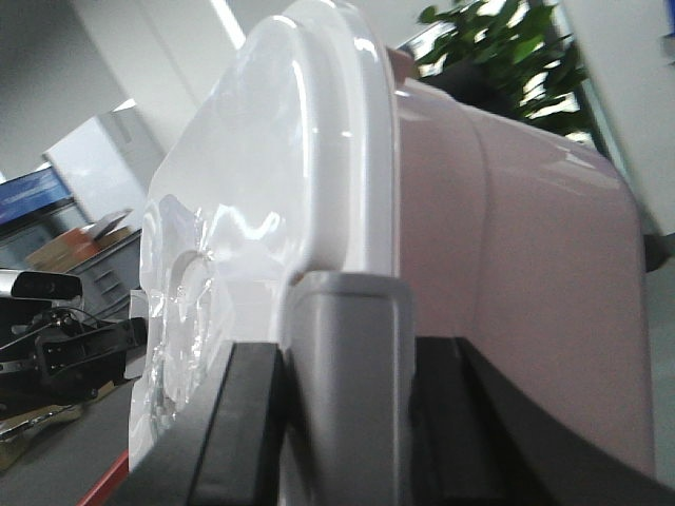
Input: Say how far point x=585, y=180 is from point x=353, y=46.
A. 0.161 meters
B. 0.111 meters
Output: B.
Input: Report the depth value at point x=585, y=180.
A. 0.097 meters
B. 0.047 meters
C. 0.199 meters
Output: C.
Input: Depth to point x=353, y=46, please.
A. 0.092 meters
B. 0.207 meters
C. 0.138 meters
Output: C.
Input: What is the distance between the camera and point x=34, y=337?
A. 0.262 meters
B. 0.657 meters
C. 0.166 meters
D. 0.415 meters
Output: D.
Input: Please report the distance between the lens and point x=364, y=62.
A. 0.242 meters
B. 0.134 meters
Output: B.
Input: From this vantage point, how far off is point x=474, y=426?
A. 0.123 meters
B. 0.086 meters
C. 0.251 meters
D. 0.176 meters
Output: B.
Input: What is the depth value of point x=503, y=216?
A. 0.720 meters
B. 0.439 meters
C. 0.163 meters
D. 0.268 meters
Output: C.
